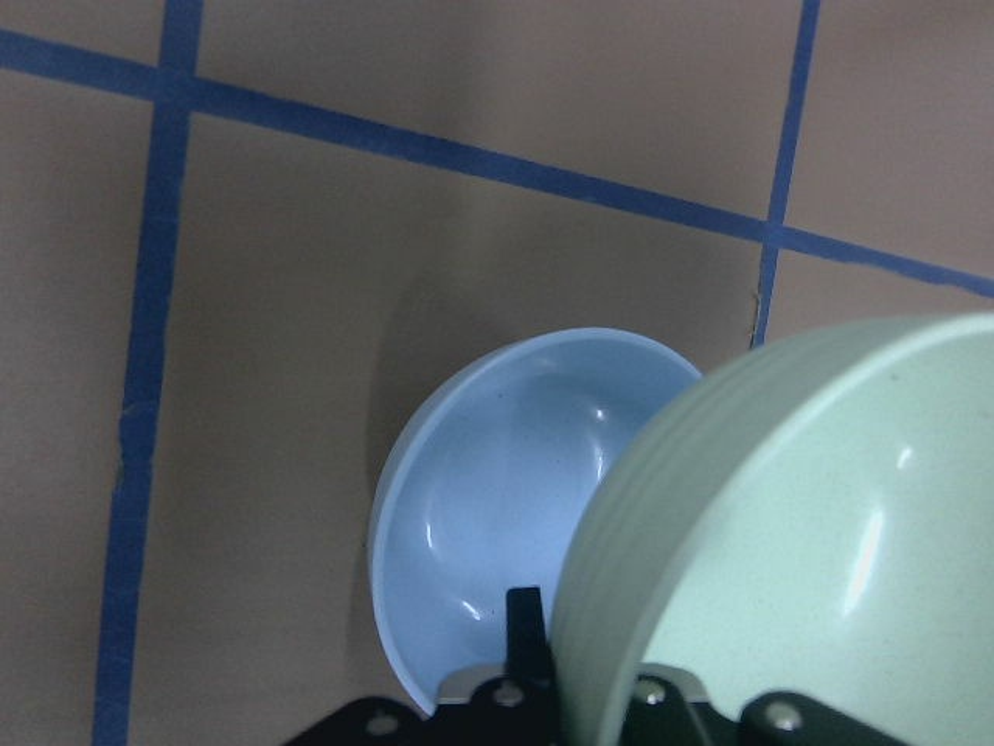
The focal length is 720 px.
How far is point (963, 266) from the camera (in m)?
0.38
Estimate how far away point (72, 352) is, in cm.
20.5
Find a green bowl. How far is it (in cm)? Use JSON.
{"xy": [808, 530], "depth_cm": 16.0}
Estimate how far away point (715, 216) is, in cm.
30.0
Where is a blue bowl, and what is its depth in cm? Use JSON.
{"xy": [497, 515], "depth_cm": 26.3}
